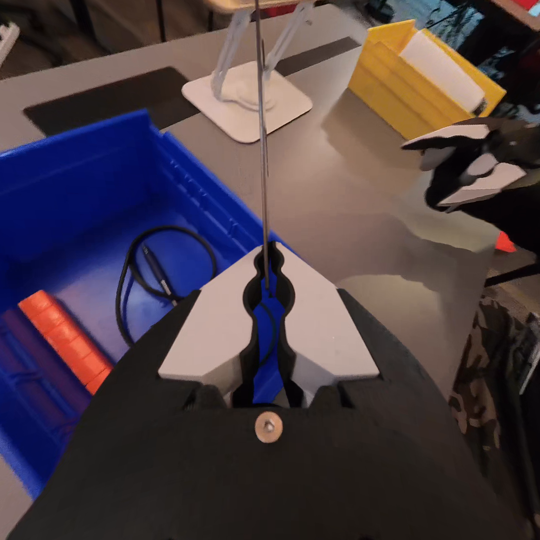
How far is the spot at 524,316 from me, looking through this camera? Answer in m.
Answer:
~1.414 m.
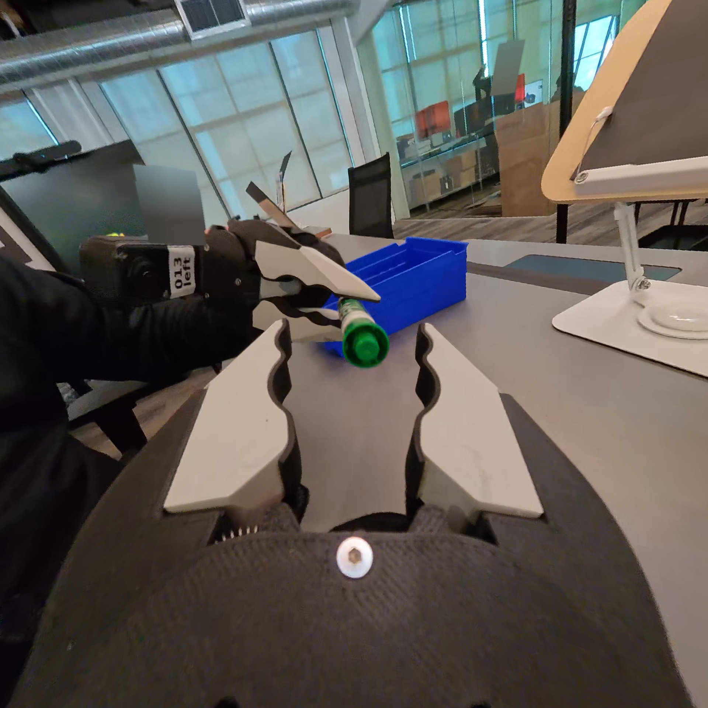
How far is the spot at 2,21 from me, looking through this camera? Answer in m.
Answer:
~2.915 m.
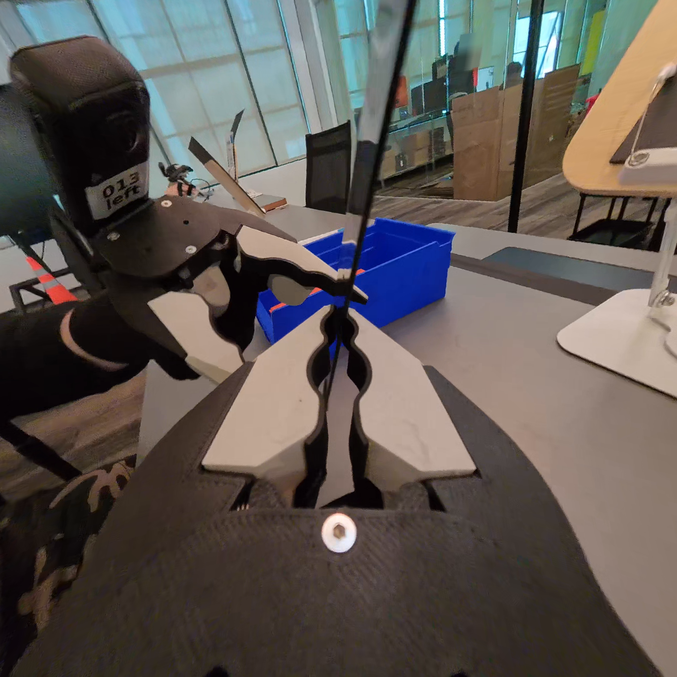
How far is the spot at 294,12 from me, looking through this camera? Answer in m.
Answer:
~3.945 m.
